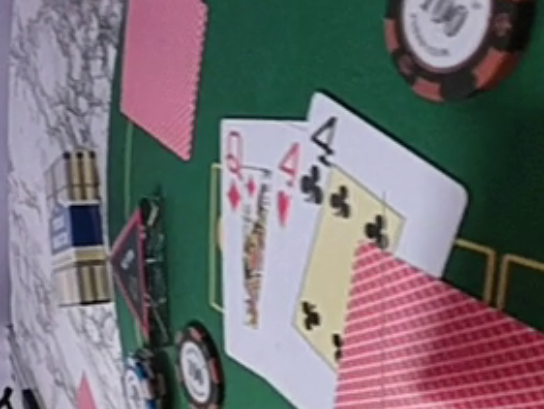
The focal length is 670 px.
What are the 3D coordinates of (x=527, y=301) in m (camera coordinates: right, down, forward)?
(0.053, 0.021, 0.131)

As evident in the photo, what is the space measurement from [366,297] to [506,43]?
0.081 metres

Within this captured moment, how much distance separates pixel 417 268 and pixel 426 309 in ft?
0.034

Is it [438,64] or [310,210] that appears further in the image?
[310,210]

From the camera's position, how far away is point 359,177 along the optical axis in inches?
6.90

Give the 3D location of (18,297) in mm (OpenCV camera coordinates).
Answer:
(-279, 104, 697)

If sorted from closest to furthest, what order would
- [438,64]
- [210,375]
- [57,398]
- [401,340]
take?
[438,64] → [401,340] → [210,375] → [57,398]

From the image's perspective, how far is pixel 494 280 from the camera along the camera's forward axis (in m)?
0.139

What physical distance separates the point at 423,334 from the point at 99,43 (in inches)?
11.32

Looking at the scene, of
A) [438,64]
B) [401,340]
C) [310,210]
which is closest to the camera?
[438,64]

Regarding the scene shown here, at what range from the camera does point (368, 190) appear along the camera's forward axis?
0.173 meters

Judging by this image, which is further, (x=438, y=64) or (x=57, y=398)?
(x=57, y=398)

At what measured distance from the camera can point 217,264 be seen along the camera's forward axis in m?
0.254

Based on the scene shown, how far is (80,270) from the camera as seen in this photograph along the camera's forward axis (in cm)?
37.7

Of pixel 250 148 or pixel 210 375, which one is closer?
pixel 250 148

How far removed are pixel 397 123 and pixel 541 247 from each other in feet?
0.166

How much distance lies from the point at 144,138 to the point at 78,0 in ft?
0.537

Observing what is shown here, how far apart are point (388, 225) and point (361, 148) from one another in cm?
2.2

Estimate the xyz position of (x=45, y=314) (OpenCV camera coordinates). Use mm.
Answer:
(-203, 99, 572)

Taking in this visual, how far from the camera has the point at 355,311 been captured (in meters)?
0.182

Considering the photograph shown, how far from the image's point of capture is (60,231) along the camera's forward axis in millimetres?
403

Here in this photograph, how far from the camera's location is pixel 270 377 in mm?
224

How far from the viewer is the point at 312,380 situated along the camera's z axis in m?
0.203
